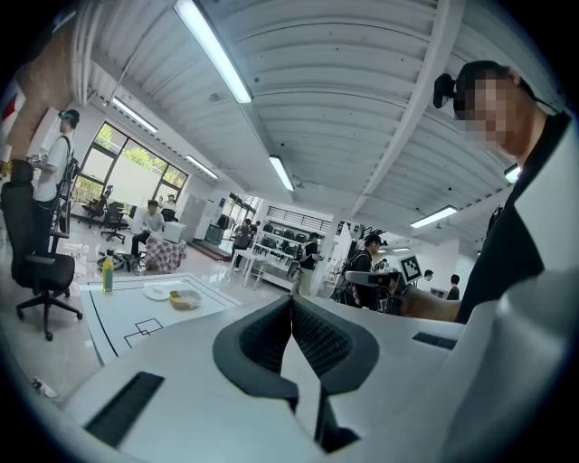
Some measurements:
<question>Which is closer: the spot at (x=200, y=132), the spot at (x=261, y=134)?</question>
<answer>The spot at (x=261, y=134)</answer>
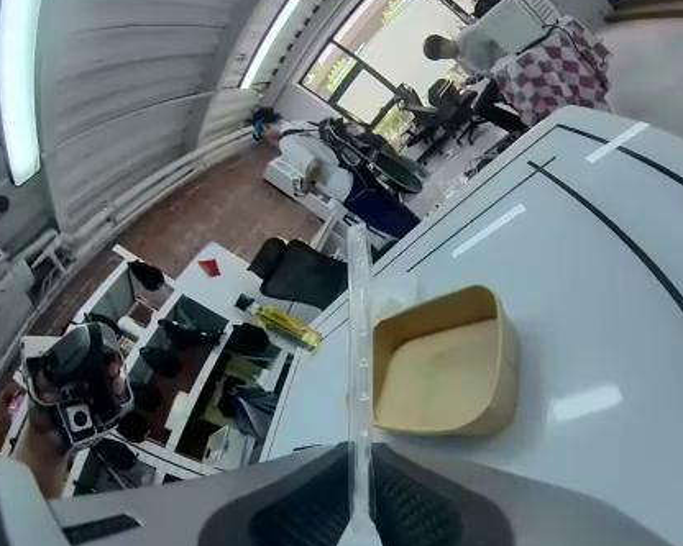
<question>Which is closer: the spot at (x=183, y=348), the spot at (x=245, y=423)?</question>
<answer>The spot at (x=245, y=423)</answer>
